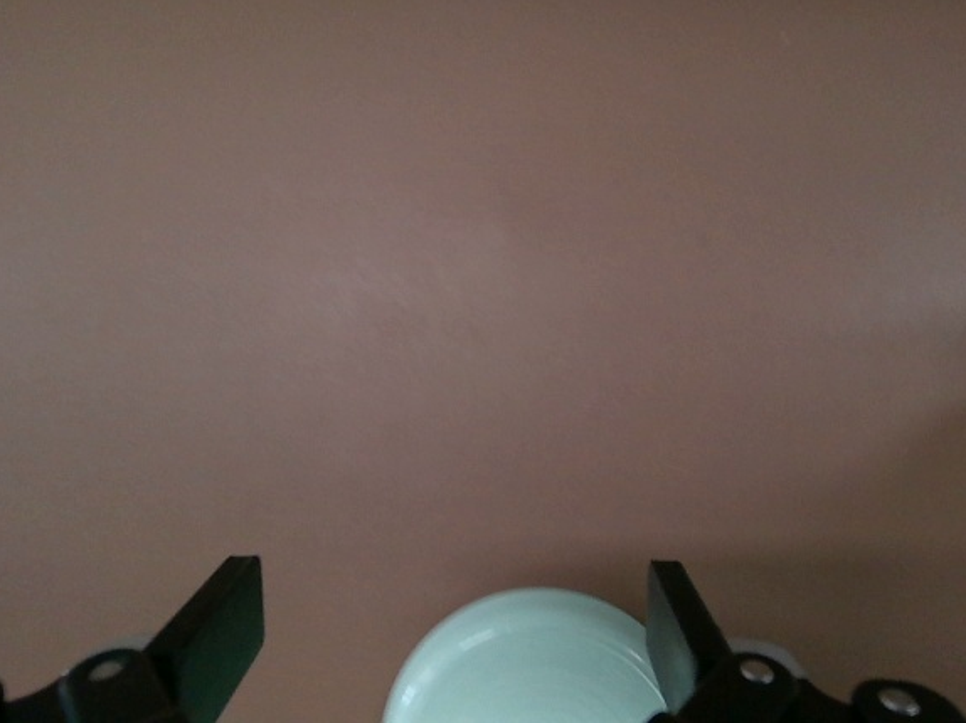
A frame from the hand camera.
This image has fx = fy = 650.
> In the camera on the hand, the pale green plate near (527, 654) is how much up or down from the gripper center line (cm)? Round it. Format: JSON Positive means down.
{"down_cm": 13}
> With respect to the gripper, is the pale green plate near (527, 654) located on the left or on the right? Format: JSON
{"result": "right"}
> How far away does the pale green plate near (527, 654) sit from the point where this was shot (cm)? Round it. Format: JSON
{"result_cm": 35}
